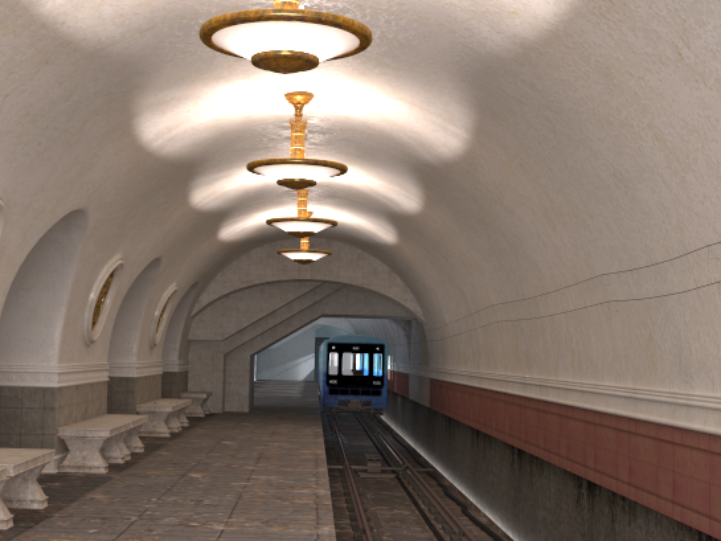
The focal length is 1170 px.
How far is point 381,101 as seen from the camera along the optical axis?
37.7 feet

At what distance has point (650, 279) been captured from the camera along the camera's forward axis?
354 inches

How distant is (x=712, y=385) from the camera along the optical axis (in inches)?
313

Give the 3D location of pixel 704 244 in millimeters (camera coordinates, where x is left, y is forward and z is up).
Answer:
(-2187, 7645, 168)

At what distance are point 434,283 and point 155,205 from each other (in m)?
7.93

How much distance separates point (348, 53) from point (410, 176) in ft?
25.5

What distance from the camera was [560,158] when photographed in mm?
9621

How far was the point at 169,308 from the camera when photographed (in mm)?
21422

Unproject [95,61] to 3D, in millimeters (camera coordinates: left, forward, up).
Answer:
(1963, 8613, 1551)

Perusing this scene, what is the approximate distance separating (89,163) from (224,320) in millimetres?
16015

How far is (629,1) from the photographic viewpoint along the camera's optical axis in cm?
644

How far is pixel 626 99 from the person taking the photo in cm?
755

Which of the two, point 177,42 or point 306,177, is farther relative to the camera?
point 306,177

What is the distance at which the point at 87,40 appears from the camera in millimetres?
8125

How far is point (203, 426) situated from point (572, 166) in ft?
46.0

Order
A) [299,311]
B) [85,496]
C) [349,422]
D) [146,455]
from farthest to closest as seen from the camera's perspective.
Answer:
1. [349,422]
2. [299,311]
3. [146,455]
4. [85,496]

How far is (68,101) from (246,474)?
19.9ft

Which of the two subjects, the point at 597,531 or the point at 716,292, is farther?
the point at 597,531

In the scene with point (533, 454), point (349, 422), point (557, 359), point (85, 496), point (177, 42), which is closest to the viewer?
point (177, 42)

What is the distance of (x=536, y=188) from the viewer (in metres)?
10.9

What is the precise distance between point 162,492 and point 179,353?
13818mm

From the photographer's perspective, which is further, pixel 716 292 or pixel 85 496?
pixel 85 496

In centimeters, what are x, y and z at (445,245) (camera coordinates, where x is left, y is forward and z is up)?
(-125, 1759, 37)
